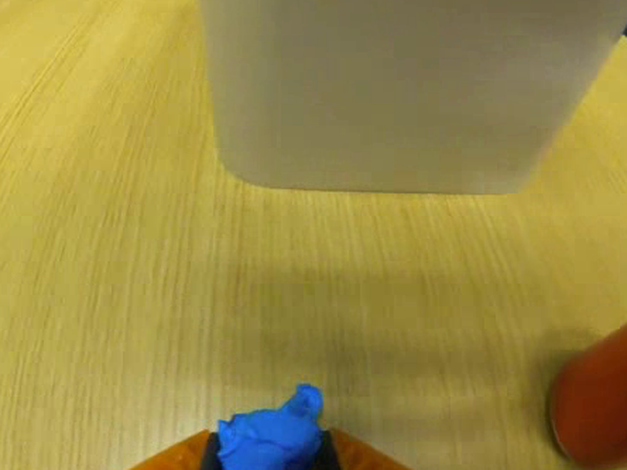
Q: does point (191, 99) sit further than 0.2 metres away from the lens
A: yep
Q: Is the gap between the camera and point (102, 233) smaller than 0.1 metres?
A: nope
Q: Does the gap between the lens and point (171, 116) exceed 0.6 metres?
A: nope
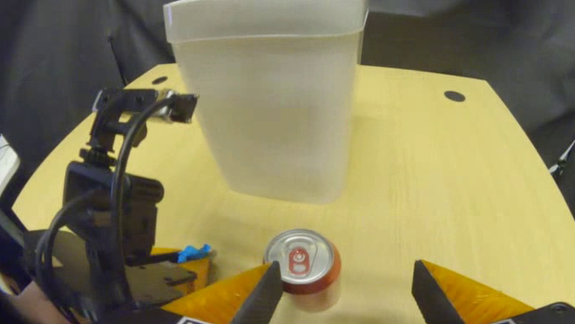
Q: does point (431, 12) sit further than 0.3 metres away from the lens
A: yep
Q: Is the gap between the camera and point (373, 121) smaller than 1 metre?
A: yep
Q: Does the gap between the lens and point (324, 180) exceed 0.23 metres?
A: yep
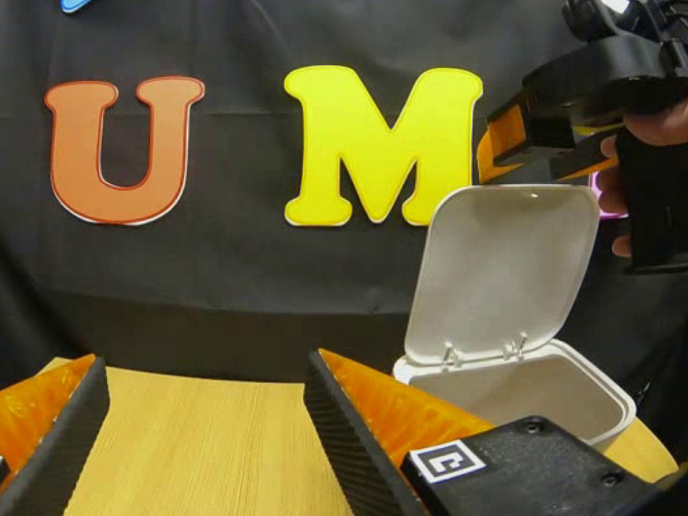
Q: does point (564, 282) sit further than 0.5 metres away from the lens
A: nope
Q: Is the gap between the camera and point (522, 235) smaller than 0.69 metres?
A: yep
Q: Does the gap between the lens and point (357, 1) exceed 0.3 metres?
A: yep
